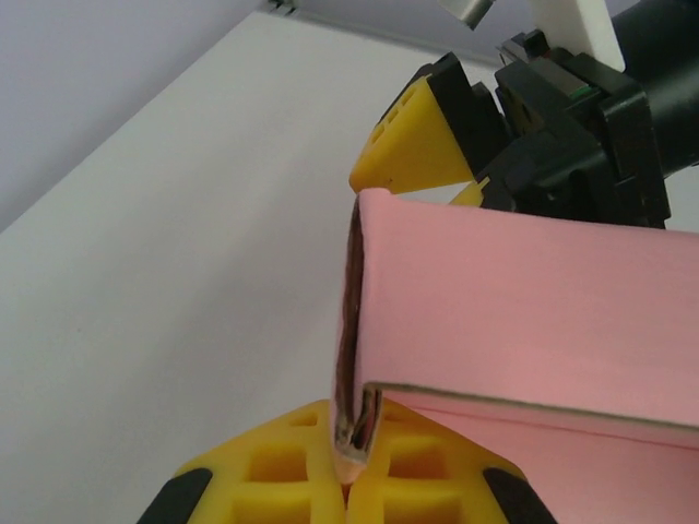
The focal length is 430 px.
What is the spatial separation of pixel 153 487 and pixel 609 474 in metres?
0.310

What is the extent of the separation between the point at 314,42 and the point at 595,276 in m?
0.636

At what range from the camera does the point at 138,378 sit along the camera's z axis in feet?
1.197

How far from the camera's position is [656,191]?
4.91 inches

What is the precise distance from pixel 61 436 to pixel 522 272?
15.87 inches

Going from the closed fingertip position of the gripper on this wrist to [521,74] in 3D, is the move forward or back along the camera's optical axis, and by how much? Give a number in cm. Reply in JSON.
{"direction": "forward", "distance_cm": 5.3}

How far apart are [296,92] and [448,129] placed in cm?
38.9

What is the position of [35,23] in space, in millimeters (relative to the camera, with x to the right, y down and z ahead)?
(-317, -244, 434)

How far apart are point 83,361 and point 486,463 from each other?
40.4cm

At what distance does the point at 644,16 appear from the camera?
0.142 meters

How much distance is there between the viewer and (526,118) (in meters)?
0.140

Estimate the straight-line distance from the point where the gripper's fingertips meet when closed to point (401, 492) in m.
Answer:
0.036

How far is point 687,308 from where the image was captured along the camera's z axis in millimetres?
61

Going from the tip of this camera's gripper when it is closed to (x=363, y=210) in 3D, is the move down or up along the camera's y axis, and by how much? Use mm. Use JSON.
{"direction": "up", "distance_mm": 43}

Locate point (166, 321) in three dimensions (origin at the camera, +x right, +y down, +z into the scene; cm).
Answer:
(-16.4, 5.4, 39.2)

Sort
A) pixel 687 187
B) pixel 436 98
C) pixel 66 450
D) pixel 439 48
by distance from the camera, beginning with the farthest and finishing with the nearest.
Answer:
1. pixel 439 48
2. pixel 687 187
3. pixel 66 450
4. pixel 436 98

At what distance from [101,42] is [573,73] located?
1.819 ft

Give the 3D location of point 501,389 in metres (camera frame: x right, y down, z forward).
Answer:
(0.019, 0.016, 0.052)

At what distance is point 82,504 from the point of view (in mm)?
316

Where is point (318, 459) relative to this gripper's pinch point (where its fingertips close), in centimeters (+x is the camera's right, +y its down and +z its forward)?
(-0.6, -0.4, -2.7)

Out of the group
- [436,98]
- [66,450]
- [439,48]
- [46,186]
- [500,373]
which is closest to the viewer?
[500,373]

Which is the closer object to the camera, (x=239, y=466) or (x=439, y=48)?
(x=239, y=466)

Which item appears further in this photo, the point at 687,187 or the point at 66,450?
the point at 687,187

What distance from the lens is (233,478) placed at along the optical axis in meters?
0.060

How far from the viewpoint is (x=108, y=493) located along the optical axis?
319mm

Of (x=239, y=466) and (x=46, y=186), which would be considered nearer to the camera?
(x=239, y=466)

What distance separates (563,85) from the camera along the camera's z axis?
12.7cm
